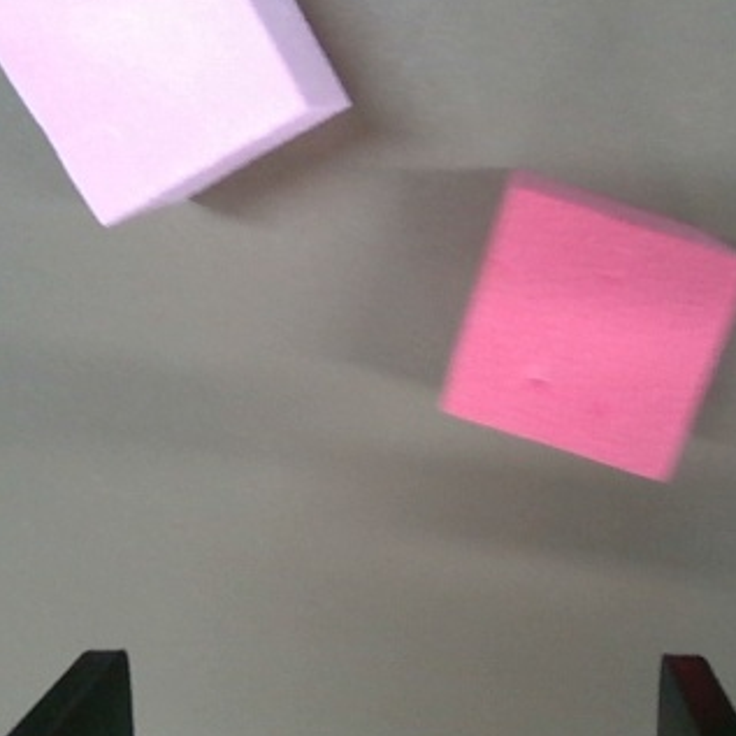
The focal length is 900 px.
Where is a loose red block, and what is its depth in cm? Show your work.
Pixel: (595, 363)
Edge pixels: (474, 290), (715, 368)
Span in the image = sqrt((715 - 474)^2 + (368 - 290)^2) = 253 px
Physical span: about 6.2 cm
Distance from the camera = focal length * physical span / span in the image = 900 * 6.2 / 253 = 22.1 cm
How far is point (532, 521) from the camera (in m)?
0.30
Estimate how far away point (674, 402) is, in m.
0.22
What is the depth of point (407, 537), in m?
0.31
